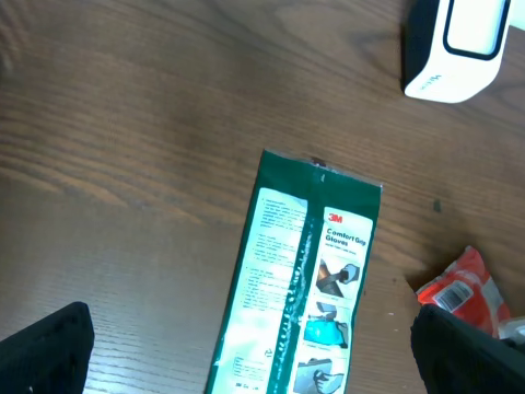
Operator: Along the hand's own axes, what displacement gets it to the pale green packet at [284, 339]? (Unit: centimeters)
Robot: Seen from the gripper's frame, the fingertips reach the pale green packet by moving 3.4 centimetres right, 20.1 centimetres down and 17.6 centimetres forward.
Operator: distance left right from fingers to the red bar wrapper? (Unit: centimeters)
Robot: The sideways correction needed to align the end effector with the red bar wrapper is 22.5 centimetres right.
Operator: how far forward must the claw go to be level with the red bar wrapper
(Unit: centimeters)
Robot: The remaining forward travel before the fingers are even with the red bar wrapper is 22.2 centimetres.
